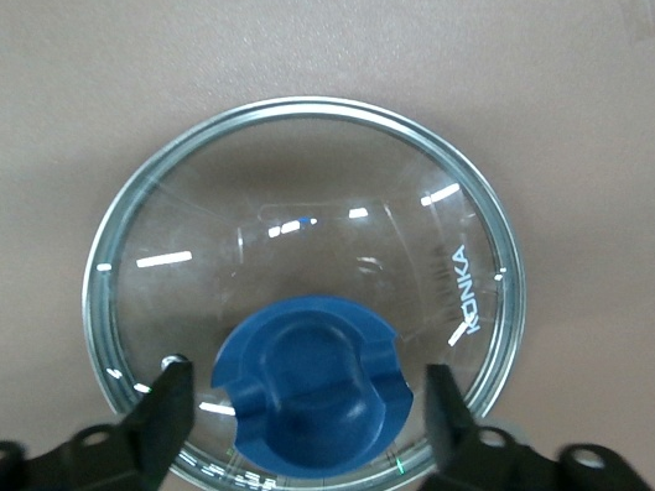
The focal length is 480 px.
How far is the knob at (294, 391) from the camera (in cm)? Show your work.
Physical span: about 5.4 cm
Endpoints: (235, 408), (401, 363)
Span in the image = sqrt((401 - 235)^2 + (408 - 363)^2) = 172 px
Distance = focal length * physical span / span in the image = 480 * 5.4 / 172 = 15.1 cm
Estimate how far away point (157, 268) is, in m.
0.185
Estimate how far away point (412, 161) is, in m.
0.183
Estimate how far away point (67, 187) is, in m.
0.179
